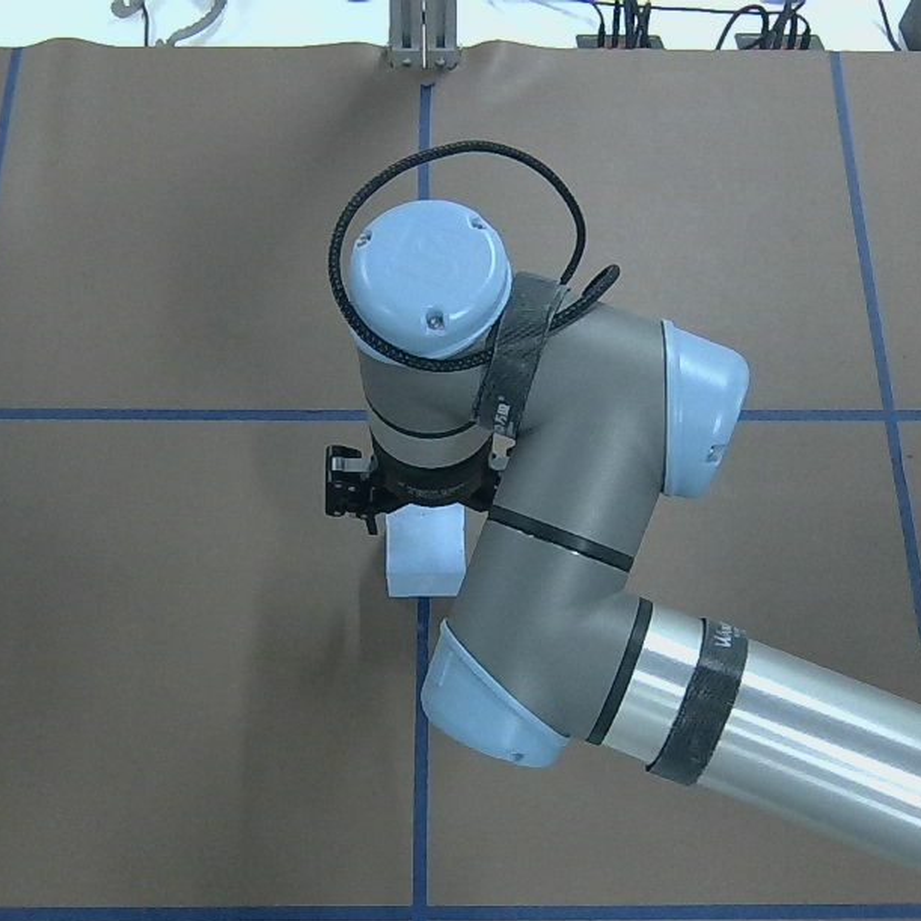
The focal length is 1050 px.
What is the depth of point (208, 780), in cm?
79.1
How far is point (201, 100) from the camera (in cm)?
101.8
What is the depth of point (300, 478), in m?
0.878
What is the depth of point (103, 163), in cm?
98.5
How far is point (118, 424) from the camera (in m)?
0.894
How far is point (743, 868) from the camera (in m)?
0.768
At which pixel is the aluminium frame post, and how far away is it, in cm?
(422, 33), 99.2 cm
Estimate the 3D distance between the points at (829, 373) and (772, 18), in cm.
46.6
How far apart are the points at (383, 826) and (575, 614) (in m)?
0.360
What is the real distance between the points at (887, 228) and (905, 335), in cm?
11.7
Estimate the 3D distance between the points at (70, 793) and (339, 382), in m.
0.397
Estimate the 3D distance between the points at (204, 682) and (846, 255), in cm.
68.2
